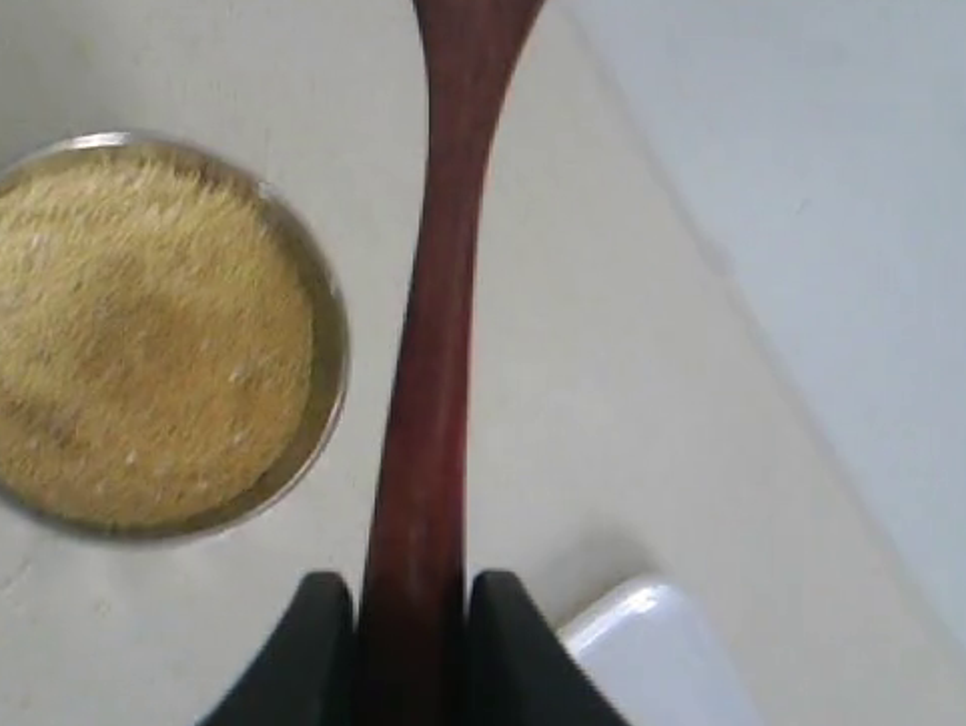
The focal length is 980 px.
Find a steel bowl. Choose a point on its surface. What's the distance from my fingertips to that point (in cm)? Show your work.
Where the fingertips would meet: at (410, 643), depth ≈ 12.0 cm
Steel bowl: at (327, 394), depth ≈ 34.7 cm
Forward = object depth - fingertip depth = 34.7 - 12.0 = 22.7 cm
Right of the fingertips ≈ -3.0 cm
Down from the fingertips ≈ -2.7 cm
Total distance = √(forward² + right² + down²) = √(22.7² + (-3.0)² + (-2.7)²) = 23.1 cm
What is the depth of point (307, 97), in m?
0.426
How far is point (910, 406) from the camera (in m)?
0.481
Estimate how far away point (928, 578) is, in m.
0.540
